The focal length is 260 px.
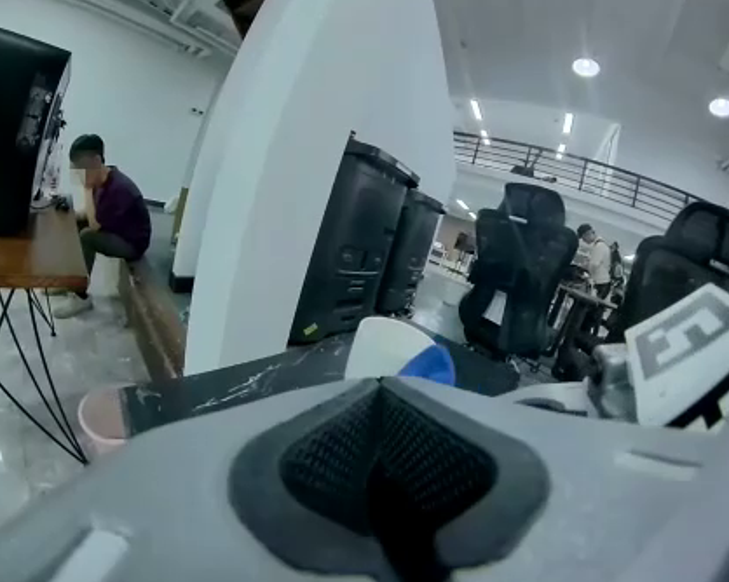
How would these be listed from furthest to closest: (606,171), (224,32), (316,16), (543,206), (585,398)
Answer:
(606,171), (224,32), (543,206), (316,16), (585,398)

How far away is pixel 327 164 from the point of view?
0.661m

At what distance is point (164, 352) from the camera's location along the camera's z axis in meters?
0.962

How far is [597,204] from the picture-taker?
12.963 feet

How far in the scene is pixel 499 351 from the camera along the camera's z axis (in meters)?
1.189

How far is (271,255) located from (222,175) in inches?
10.30

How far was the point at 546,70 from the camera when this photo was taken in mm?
3358

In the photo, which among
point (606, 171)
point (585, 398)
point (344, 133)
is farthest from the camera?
point (606, 171)

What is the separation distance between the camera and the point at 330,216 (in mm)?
1028

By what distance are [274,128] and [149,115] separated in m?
3.445

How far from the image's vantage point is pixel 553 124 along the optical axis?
453.1cm

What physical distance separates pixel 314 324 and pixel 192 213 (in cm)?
91.0

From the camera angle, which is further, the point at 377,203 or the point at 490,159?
the point at 490,159

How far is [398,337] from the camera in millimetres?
263

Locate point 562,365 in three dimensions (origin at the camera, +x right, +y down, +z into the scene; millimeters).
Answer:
(832, 341, 953)

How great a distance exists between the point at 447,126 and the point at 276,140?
133.50 inches

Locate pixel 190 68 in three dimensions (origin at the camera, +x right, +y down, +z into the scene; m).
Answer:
(-2.310, -2.758, 2.334)

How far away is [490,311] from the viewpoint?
1199 millimetres

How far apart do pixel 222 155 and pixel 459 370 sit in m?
1.386

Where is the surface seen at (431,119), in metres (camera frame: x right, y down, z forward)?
(0.734, -1.885, 2.466)

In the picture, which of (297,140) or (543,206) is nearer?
(297,140)

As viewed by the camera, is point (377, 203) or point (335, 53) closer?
point (335, 53)

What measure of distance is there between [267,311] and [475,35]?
6036 mm
